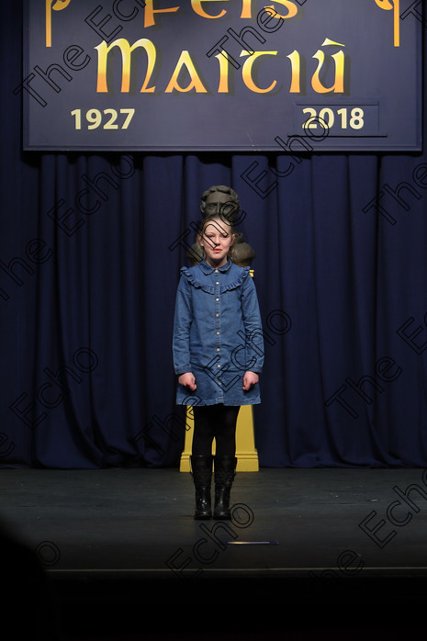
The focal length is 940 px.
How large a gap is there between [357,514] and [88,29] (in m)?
3.02

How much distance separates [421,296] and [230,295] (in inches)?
72.9

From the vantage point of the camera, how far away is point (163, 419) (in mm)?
5145

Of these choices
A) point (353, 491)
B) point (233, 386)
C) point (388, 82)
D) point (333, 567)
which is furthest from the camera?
point (388, 82)

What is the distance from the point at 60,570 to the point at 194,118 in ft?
9.87

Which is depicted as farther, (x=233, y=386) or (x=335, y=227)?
(x=335, y=227)

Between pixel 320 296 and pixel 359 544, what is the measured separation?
2117 millimetres

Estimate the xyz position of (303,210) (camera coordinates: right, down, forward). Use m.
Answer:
(0.50, -0.61, 5.21)

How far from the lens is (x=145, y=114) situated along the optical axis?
16.9 feet

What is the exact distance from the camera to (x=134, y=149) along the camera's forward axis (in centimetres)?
513

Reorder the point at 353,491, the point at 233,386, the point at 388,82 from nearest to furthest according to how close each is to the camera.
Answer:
1. the point at 233,386
2. the point at 353,491
3. the point at 388,82

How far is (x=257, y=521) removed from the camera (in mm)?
3676

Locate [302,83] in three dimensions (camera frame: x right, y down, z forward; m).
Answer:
(0.49, -1.30, 5.16)

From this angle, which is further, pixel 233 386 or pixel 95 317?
pixel 95 317

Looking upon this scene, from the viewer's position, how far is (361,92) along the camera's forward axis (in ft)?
17.0

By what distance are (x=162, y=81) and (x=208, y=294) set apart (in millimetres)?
1920

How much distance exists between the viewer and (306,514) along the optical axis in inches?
151

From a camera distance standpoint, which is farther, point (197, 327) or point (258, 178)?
point (258, 178)

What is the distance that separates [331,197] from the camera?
5.21 meters

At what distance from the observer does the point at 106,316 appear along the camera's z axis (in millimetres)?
5195

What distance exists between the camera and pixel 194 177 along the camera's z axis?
517cm

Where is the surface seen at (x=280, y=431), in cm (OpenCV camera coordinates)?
(37, 61, 517)

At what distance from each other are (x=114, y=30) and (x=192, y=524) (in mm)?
2887
